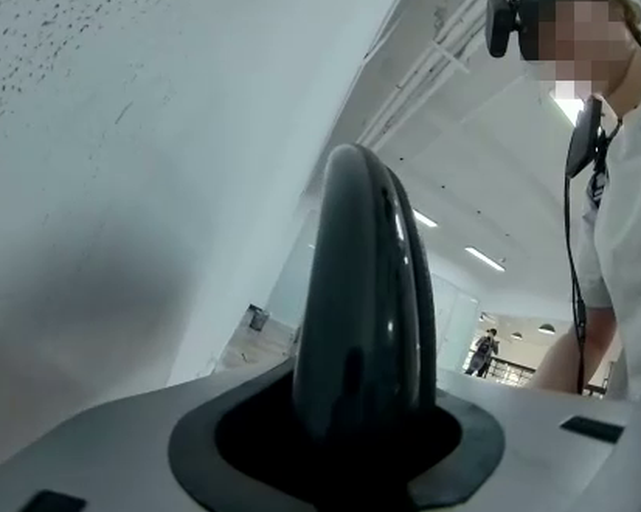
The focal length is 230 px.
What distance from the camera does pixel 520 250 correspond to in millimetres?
4696

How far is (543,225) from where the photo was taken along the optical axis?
3.524m

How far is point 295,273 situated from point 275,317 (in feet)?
3.137

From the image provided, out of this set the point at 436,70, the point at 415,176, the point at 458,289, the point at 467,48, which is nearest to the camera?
the point at 467,48

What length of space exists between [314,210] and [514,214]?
408.8cm

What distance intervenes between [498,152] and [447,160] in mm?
863

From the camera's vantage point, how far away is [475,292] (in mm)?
5783

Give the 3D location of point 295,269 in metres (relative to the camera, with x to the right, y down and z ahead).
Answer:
(-0.493, 0.263, 4.629)

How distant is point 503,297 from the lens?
5.557 meters

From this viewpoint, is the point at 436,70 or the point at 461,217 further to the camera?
the point at 461,217

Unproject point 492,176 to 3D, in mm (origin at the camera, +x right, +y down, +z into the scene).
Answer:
(2866, -1320, 3223)

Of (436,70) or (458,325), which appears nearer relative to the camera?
(436,70)

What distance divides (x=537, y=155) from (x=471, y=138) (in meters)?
1.008

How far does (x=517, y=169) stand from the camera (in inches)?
110.56

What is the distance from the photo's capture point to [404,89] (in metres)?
1.656

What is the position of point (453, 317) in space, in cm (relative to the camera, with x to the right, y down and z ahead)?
(350.4, 165.3, 557.8)

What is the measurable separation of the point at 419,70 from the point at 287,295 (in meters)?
4.125

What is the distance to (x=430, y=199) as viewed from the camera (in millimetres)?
4709

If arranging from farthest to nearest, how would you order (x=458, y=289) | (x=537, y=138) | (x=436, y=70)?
(x=458, y=289), (x=537, y=138), (x=436, y=70)

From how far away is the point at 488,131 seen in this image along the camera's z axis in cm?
250.8

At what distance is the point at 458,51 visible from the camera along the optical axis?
1160 mm

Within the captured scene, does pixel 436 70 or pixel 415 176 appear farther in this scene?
pixel 415 176

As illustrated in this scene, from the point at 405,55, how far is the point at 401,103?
40.21 inches
